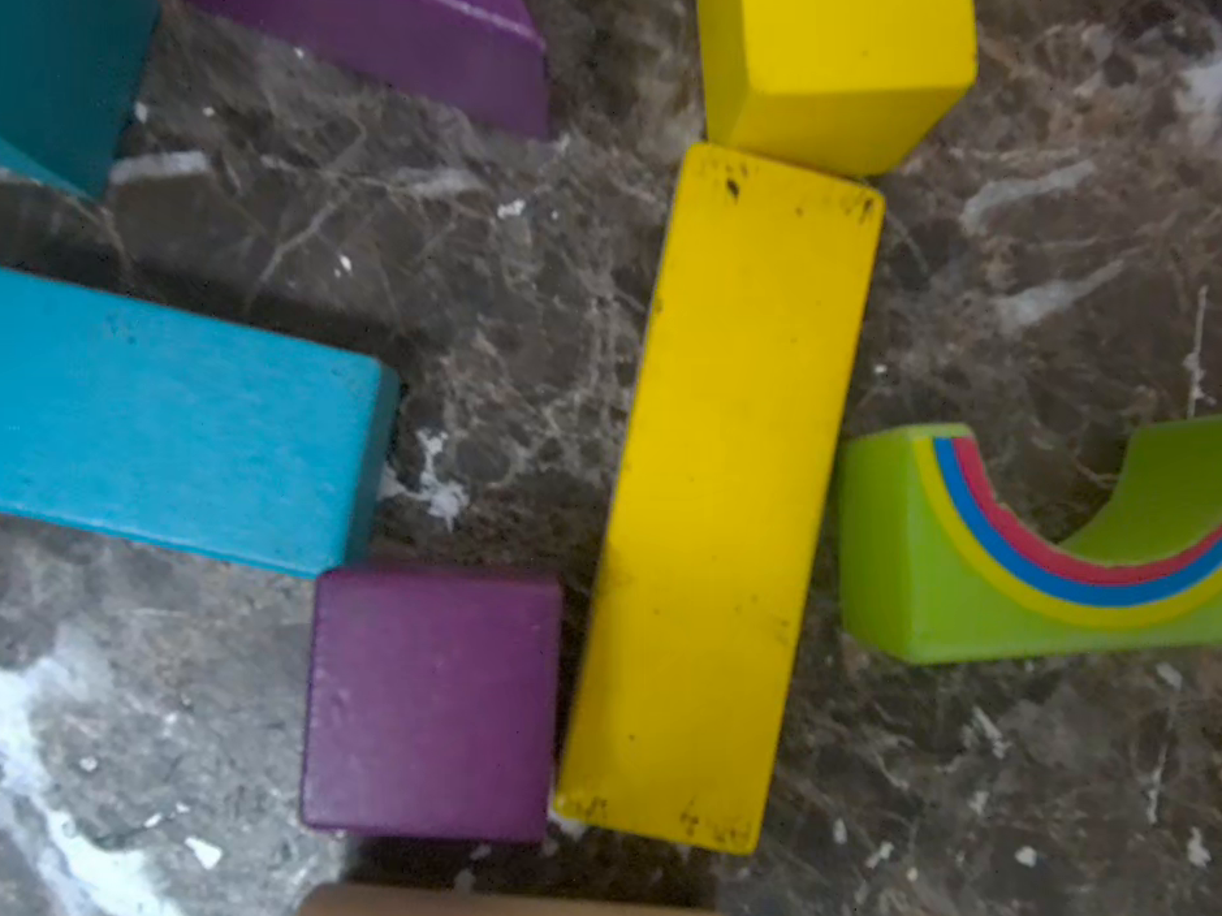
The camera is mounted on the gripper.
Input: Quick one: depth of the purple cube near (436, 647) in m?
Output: 0.105 m.
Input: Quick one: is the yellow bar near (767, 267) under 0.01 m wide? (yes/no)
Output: No.
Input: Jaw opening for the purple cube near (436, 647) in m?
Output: 0.029 m.
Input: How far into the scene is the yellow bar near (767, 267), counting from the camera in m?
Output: 0.123 m.
